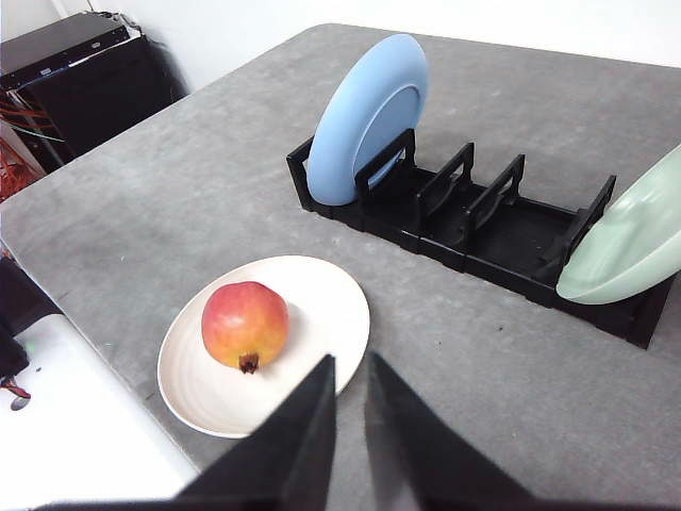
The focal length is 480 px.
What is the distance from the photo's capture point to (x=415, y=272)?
1.641 feet

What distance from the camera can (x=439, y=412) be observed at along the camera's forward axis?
15.22 inches

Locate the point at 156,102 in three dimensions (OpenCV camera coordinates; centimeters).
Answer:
(-69.8, -54.8, 175.2)

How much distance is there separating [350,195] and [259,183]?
0.19 m

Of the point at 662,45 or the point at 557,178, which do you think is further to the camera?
the point at 662,45

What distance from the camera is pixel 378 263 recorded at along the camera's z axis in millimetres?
519

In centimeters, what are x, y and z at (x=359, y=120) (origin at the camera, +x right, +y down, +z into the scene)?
(0.9, -12.6, 45.4)

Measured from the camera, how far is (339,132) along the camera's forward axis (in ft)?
1.48

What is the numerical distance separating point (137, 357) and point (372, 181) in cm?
30.9

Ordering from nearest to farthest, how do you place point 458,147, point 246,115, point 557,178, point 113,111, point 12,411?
point 12,411 < point 557,178 < point 458,147 < point 246,115 < point 113,111

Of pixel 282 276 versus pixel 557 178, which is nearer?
pixel 282 276

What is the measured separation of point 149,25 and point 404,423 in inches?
75.03

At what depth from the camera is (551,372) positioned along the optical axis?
39.3 centimetres

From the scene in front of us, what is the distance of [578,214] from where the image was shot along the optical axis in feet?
1.58

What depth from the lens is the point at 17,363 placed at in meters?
0.50

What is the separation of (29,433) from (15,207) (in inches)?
17.64

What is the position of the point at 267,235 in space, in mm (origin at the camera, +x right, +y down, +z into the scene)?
(-101, -22, 589)

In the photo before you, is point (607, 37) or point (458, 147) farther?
point (607, 37)

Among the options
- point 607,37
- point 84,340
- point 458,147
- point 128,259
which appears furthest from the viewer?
point 607,37

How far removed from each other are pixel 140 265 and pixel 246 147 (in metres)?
0.26

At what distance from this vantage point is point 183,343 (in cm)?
46.5

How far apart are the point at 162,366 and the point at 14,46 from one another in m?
1.75

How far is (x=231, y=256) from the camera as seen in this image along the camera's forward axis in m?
0.57
